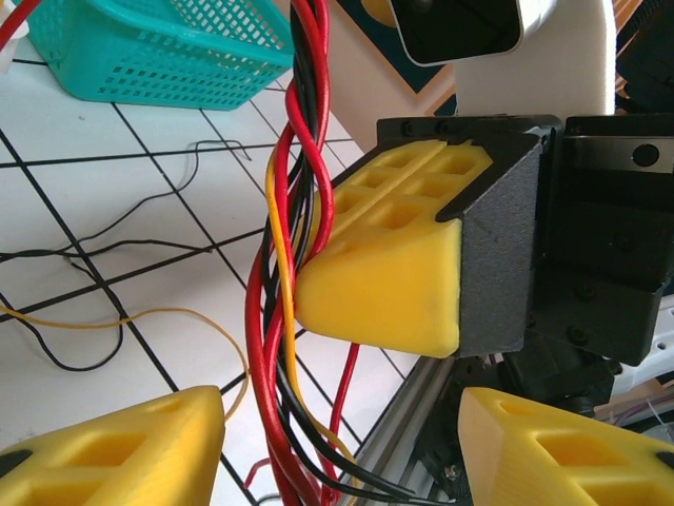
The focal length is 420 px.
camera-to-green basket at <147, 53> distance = 32 centimeters.
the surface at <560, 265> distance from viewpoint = 13 centimeters.
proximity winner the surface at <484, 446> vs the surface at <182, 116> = The surface at <484, 446>.
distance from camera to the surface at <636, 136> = 11 centimeters.
